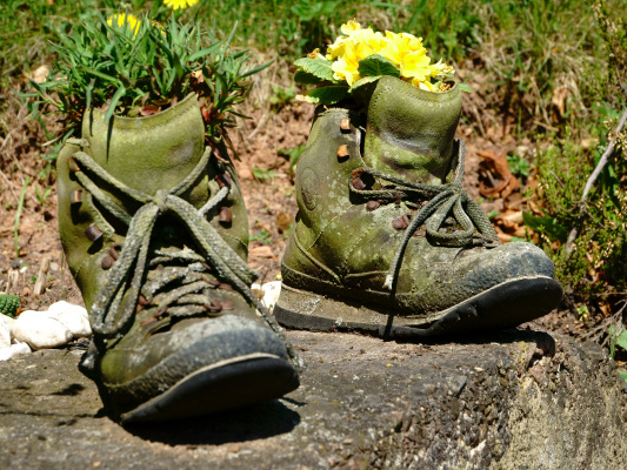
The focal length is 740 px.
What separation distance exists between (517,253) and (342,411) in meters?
0.78

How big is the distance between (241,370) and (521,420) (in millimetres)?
1216

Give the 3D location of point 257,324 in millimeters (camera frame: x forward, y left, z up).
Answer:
(1611, 124, -197)

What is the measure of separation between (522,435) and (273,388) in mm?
1124

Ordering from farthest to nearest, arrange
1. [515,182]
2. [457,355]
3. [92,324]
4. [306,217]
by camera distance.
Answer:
[515,182]
[306,217]
[457,355]
[92,324]

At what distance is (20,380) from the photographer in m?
2.04

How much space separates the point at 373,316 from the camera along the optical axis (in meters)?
2.54

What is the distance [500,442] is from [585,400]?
67 cm

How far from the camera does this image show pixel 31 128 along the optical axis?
4.16 m

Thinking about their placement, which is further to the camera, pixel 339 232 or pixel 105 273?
pixel 339 232

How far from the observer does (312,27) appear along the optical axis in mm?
4660

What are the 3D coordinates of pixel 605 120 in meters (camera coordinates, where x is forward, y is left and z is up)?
(3.79, -1.50, 0.59)

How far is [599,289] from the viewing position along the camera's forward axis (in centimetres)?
360

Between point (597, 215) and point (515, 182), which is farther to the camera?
point (515, 182)

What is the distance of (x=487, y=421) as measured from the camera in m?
2.13

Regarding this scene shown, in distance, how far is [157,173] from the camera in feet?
6.25

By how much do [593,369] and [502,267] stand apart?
32.5 inches

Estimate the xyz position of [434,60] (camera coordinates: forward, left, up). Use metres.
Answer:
(4.56, -0.75, 1.08)

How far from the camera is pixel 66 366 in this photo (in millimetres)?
2180

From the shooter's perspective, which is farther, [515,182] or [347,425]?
[515,182]

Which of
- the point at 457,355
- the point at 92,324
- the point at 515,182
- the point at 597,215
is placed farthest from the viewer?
the point at 515,182

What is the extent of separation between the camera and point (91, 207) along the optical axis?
1.93 metres

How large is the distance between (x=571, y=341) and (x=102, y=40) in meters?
1.90
